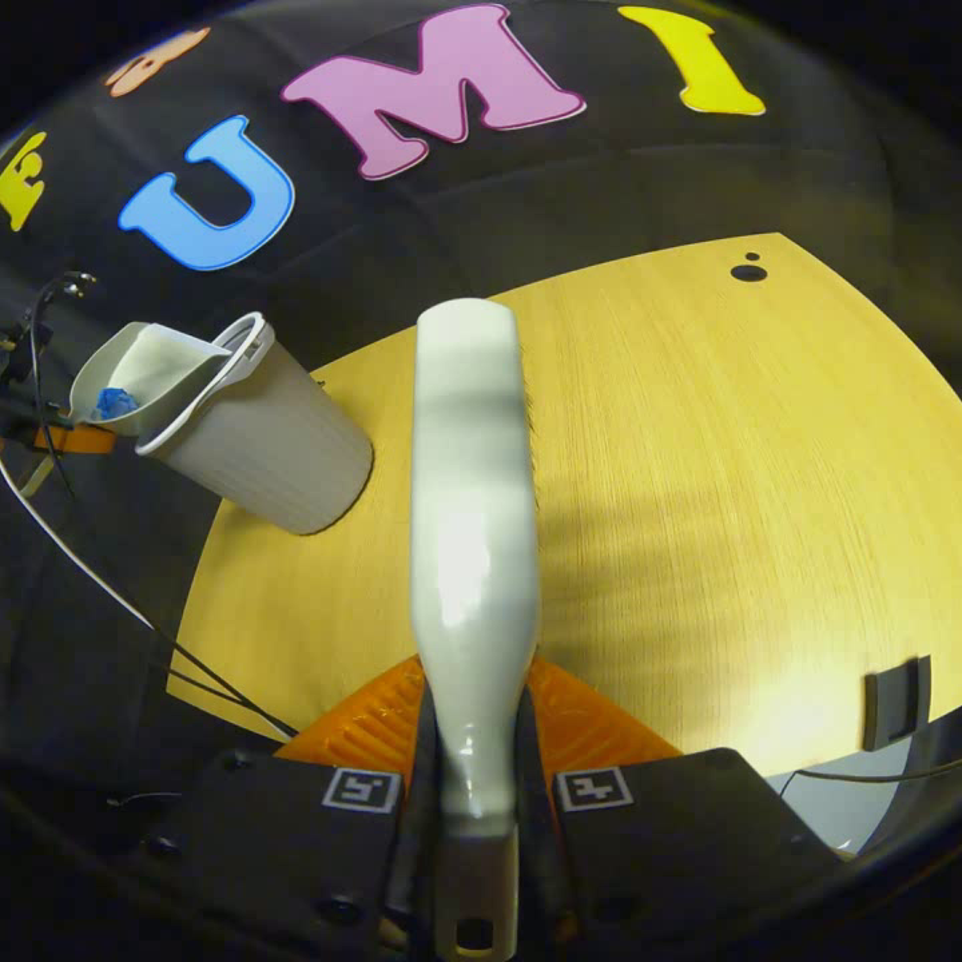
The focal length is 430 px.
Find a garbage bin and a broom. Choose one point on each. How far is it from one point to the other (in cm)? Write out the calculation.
Garbage bin: pixel (273, 441), depth ≈ 42.3 cm
Broom: pixel (470, 535), depth ≈ 10.4 cm
Difference in the image plane ≈ 21.7 cm
Depth difference = 42.3 − 10.4 = 31.9 cm
Straight-line distance = √(difference in the image plane² + depth difference²) = √(21.7² + 31.9²) = 38.6 cm
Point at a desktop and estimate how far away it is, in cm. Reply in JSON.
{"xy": [739, 508], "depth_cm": 29.1}
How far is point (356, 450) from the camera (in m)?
0.517
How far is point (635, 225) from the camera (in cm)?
50.4
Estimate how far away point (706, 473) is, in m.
0.322
